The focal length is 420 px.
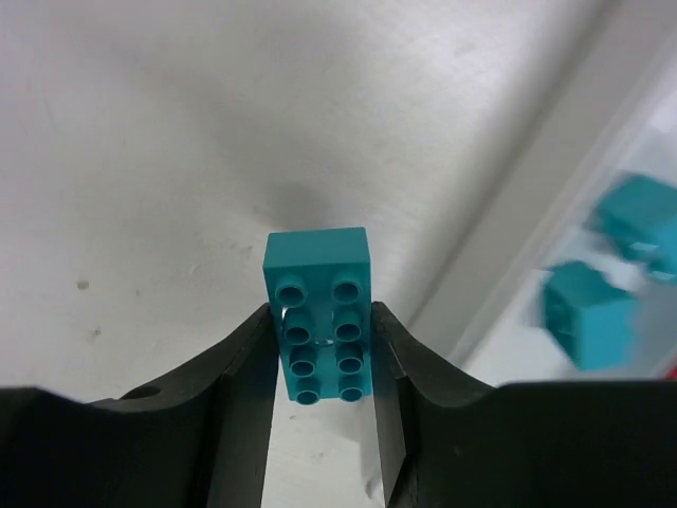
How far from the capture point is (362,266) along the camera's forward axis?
0.414ft

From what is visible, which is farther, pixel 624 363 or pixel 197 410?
pixel 624 363

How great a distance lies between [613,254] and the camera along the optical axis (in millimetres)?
175

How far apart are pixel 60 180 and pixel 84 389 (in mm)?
114

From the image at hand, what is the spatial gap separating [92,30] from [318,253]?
0.106 meters

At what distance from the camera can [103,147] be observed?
156 mm

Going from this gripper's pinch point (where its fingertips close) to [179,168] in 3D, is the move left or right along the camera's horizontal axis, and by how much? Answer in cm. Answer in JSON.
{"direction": "left", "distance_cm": 5.7}

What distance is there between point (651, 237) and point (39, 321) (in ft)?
0.829

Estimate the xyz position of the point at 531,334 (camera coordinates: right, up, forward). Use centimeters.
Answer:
(9.0, -3.7, 19.7)

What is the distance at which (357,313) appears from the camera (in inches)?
5.32

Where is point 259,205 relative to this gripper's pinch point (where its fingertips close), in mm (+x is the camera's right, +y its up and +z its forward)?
(-27, 40, 19)

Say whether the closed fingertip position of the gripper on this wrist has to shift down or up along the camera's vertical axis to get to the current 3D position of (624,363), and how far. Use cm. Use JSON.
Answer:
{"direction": "down", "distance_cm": 2.2}

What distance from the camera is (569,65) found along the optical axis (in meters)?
0.147

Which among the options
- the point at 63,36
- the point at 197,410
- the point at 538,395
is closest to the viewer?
the point at 538,395

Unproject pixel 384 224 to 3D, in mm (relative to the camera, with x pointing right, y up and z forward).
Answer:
(18, 13, 174)

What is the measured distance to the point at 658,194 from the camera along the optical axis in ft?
0.477

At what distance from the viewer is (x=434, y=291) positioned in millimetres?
191

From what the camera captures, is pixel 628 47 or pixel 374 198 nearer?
pixel 628 47

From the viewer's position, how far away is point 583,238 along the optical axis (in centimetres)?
17.2

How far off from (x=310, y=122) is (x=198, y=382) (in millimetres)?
106

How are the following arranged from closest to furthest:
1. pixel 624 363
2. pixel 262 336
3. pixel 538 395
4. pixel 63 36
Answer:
pixel 538 395 → pixel 262 336 → pixel 63 36 → pixel 624 363

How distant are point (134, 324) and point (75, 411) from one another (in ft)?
0.563

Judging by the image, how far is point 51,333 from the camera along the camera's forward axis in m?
0.196

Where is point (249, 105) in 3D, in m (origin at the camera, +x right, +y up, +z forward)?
(-0.033, 0.055, 0.150)

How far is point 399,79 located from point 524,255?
7.5 cm

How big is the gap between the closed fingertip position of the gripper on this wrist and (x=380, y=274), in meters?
0.045

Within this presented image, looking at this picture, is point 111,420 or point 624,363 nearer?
point 111,420
